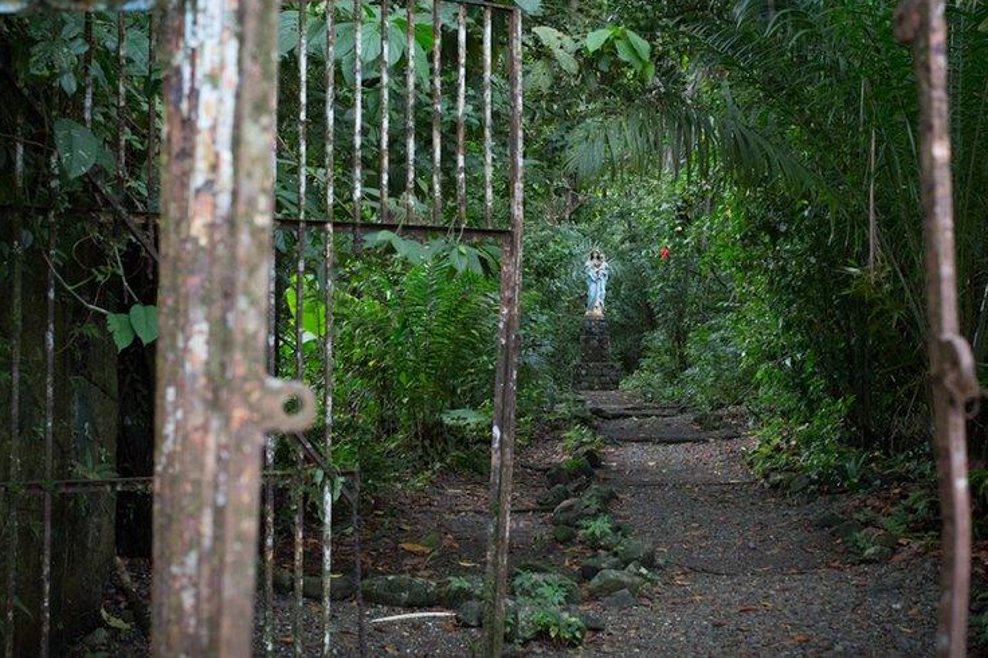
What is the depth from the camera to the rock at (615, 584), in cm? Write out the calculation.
Edges: (584, 587), (643, 576)
Physical span across the line of sight ≈ 32.4 cm
Apparent span = √((643 - 584)² + (587 - 576)²) = 60 px
Focal length ≈ 1110 px
Distance from the camera = focal length · physical span / apparent span = 1110 · 32.4 / 60 = 599.4 cm
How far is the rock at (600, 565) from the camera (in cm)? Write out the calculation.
Edges: (579, 575), (619, 559)
Physical span across the line of sight ≈ 24.9 cm
Apparent span = √((619 - 579)² + (575 - 559)²) = 43 px
Distance from the camera = focal length · physical span / apparent span = 1110 · 24.9 / 43 = 642.8 cm
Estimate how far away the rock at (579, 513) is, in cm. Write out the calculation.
Edges: (550, 520), (599, 501)
Physical span across the line of sight ≈ 36.9 cm
Apparent span = √((599 - 550)² + (520 - 501)²) = 53 px
Distance from the camera = focal length · physical span / apparent span = 1110 · 36.9 / 53 = 772.8 cm
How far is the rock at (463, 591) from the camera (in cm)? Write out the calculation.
Edges: (440, 590), (485, 590)
Physical span across the line of sight ≈ 22.4 cm
Apparent span = 485 - 440 = 45 px
Distance from the camera = focal length · physical span / apparent span = 1110 · 22.4 / 45 = 552.5 cm
